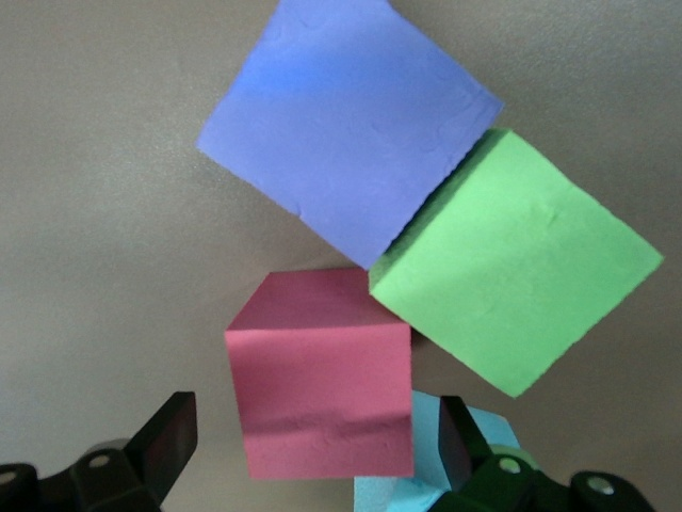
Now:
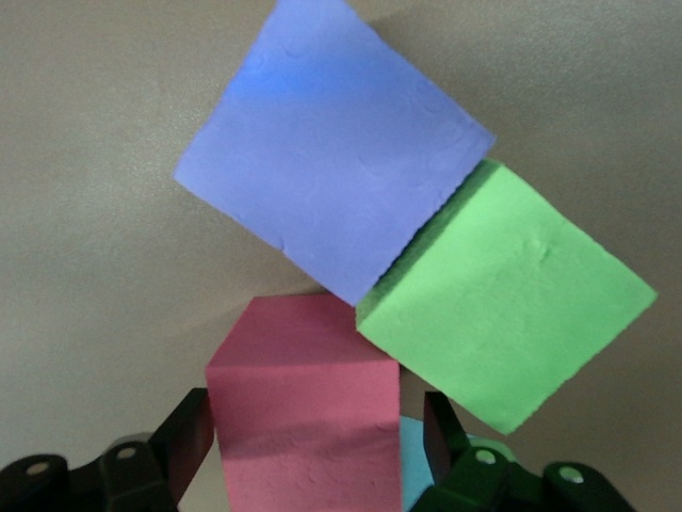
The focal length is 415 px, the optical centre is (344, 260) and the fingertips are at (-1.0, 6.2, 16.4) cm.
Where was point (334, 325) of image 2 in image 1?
[347, 294]
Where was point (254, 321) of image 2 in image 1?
[270, 292]
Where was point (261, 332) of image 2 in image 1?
[278, 301]
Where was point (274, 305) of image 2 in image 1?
[289, 279]
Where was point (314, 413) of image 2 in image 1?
[329, 375]
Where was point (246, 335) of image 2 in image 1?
[263, 304]
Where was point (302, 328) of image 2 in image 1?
[316, 297]
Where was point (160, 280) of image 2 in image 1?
[180, 256]
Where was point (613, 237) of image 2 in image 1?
[624, 212]
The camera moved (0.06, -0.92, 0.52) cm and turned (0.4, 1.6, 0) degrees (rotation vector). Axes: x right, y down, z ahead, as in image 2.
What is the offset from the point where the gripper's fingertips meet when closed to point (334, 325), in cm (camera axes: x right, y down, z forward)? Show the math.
Match in image 1: (347, 294)
Lens distortion: small
With the camera's turn undone = (347, 294) rotated by (-0.4, -1.6, 0) degrees = (335, 297)
Shift in y = 297 - 325 = -28 px
Pixels from centre = 297 - 260 = 37 px
Depth = (focal length × move down - pixels from centre × move ahead) / shift = (415 × (-0.92) - 37 × 0.52) / (-28) = (-381.8 - 19.24) / (-28) = -401.04 / (-28) = 14.3 cm
Right of the camera = (x - centre x) × depth / focal length = (334 - 344) × 14.3 / 415 = -0.3 cm
Down from the camera = (y - centre y) × depth / focal length = (325 - 260) × 14.3 / 415 = 2.2 cm
Offset = (right, down, depth) - fingertips = (-0.3, 2.2, 14.3) - (-1.0, 6.2, 16.4) = (0.7, -4.0, -2.1) cm
Between the fingers? no
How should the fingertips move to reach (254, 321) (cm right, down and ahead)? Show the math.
Match in image 1: (270, 292)
Lens distortion: small
With the camera's turn undone = (270, 292) rotated by (-0.4, -1.6, 0) degrees = (258, 295)
Shift in y = 295 - 321 = -26 px
Pixels from centre = 295 - 260 = 35 px
Depth = (focal length × move down - pixels from centre × move ahead) / shift = (415 × (-0.92) - 35 × 0.52) / (-26) = (-381.8 - 18.2) / (-26) = -400 / (-26) = 15.4 cm
Right of the camera = (x - centre x) × depth / focal length = (254 - 344) × 15.4 / 415 = -3.3 cm
Down from the camera = (y - centre y) × depth / focal length = (321 - 260) × 15.4 / 415 = 2.3 cm
Offset = (right, down, depth) - fingertips = (-3.3, 2.3, 15.4) - (-1.0, 6.2, 16.4) = (-2.3, -3.9, -1.0) cm
Between the fingers? no
